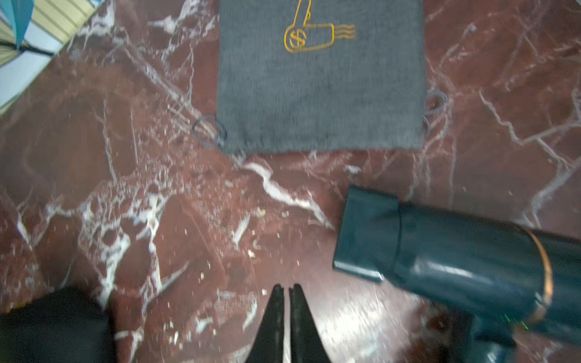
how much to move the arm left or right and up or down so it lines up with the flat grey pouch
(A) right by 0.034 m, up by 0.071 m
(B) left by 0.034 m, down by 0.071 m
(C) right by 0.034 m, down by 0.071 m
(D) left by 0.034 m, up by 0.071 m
(A)
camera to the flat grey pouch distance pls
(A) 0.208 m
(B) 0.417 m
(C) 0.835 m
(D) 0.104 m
(A)
